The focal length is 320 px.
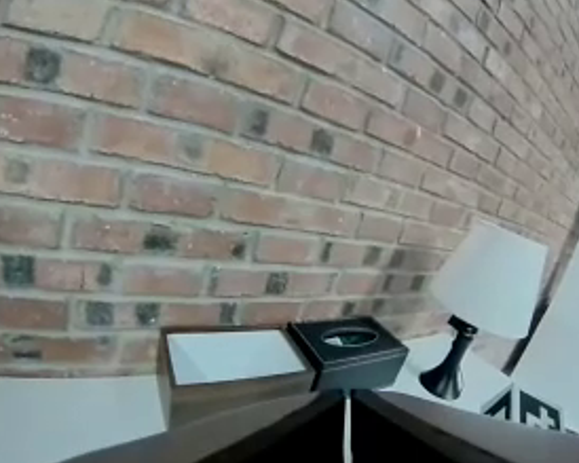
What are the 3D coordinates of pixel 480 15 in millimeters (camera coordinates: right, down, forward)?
(374, -446, 502)

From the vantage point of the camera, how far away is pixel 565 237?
3.889ft

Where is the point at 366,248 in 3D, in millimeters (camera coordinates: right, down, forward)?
(145, 32, 590)

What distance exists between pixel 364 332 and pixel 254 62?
497 millimetres

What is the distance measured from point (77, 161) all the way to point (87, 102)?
0.067 meters

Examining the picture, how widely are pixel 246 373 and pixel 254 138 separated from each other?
0.319 metres

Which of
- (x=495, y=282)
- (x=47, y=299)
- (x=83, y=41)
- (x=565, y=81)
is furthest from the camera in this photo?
(x=565, y=81)

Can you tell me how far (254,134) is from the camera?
1.378 ft

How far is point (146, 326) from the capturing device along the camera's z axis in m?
0.451

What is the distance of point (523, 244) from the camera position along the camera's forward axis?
0.479 m

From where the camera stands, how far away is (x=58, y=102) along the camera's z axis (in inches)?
12.12

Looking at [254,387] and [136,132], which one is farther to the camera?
[254,387]

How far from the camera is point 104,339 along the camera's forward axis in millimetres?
427

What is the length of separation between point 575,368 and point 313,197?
5.090 ft

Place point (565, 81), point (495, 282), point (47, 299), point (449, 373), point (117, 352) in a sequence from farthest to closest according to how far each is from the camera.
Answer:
point (565, 81)
point (449, 373)
point (495, 282)
point (117, 352)
point (47, 299)

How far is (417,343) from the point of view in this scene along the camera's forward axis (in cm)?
77.8

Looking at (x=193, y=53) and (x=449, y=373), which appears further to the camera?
(x=449, y=373)

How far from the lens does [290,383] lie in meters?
0.423

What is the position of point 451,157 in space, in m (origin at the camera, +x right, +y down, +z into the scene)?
(0.338, -0.159, 0.609)

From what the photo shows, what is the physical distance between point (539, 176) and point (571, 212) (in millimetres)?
556

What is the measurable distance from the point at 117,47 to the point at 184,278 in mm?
304

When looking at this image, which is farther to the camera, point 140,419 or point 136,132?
point 140,419

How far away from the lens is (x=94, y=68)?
31.2 cm
